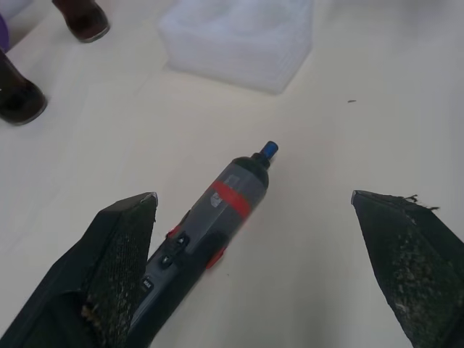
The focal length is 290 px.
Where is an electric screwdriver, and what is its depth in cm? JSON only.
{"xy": [197, 242], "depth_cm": 18.0}
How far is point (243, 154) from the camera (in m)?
0.241
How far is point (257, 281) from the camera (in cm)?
17.9
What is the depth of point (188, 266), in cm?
17.4
